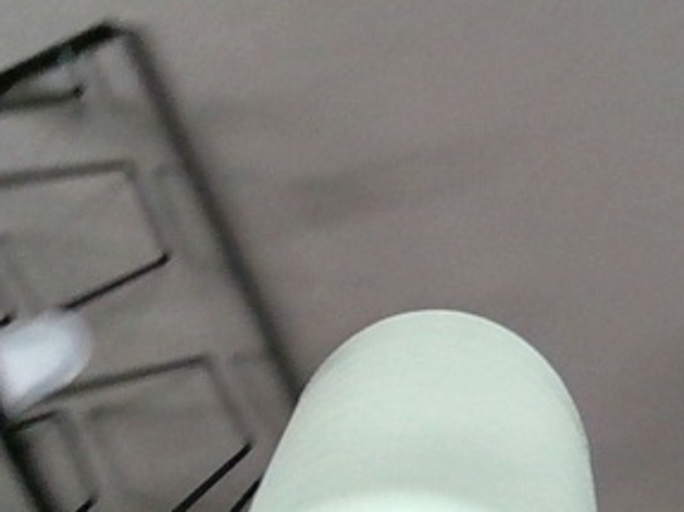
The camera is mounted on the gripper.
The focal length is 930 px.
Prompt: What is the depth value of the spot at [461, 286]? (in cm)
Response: The estimated depth of the spot at [461, 286] from the camera is 38.4 cm.

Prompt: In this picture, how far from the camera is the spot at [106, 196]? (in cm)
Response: The camera sees the spot at [106, 196] at a depth of 40.4 cm.

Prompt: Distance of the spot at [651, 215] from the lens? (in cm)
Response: Seen from the camera, the spot at [651, 215] lies at a depth of 36.8 cm.

